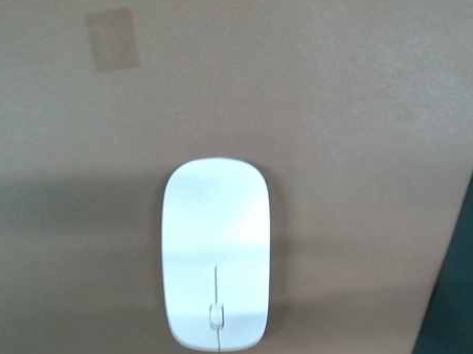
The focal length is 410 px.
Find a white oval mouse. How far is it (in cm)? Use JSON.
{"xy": [216, 213], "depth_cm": 21.8}
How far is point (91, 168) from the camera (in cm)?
22.7
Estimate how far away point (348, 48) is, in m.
0.221
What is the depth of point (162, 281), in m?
0.242
